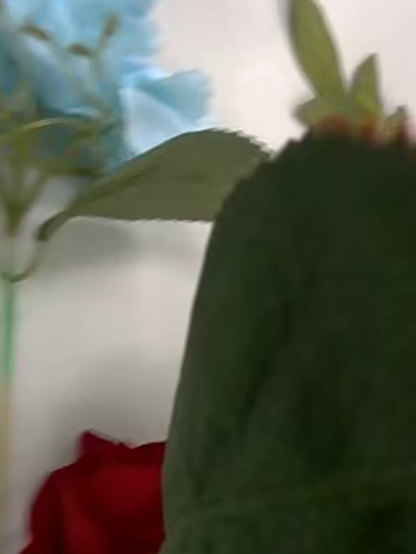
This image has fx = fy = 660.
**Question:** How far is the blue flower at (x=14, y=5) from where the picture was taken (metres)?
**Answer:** Looks like 0.188 metres.

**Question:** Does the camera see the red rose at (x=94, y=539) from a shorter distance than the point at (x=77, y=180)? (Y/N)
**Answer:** Y

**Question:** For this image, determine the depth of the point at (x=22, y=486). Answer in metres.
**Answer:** Close to 0.260 metres.

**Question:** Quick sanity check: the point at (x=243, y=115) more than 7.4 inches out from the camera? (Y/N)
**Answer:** Y

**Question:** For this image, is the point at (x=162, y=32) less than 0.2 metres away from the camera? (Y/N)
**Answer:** N

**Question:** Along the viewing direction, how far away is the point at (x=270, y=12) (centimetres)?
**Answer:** Maybe 37.5 centimetres.

